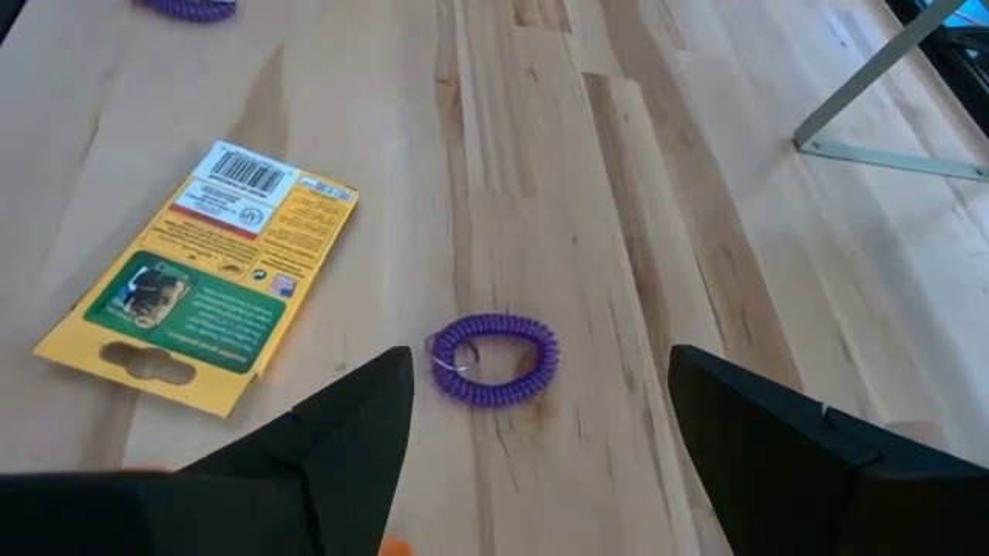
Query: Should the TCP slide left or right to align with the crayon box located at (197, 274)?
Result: left
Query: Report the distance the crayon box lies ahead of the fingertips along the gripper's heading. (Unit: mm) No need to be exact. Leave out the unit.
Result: 92
